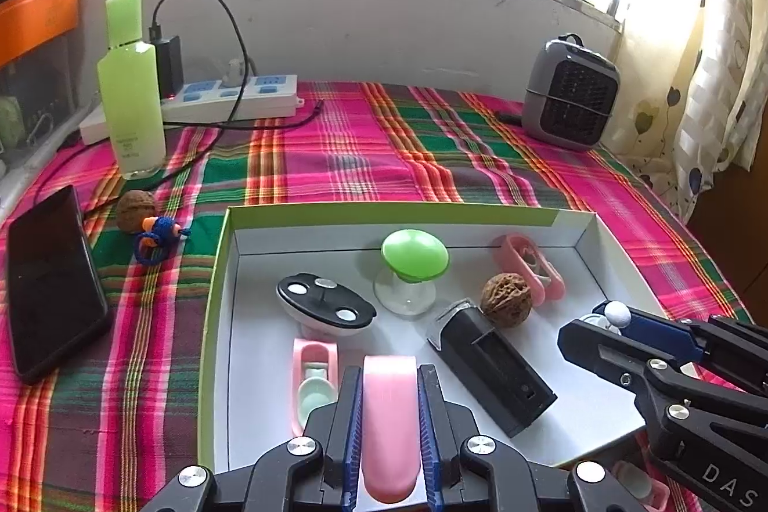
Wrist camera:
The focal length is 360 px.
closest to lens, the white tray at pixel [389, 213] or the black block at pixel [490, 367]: black block
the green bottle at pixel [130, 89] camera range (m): 0.181
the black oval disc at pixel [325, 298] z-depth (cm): 16.1
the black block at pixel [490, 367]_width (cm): 2.8
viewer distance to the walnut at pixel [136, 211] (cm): 17.9
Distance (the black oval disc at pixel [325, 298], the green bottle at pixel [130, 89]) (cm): 21.9
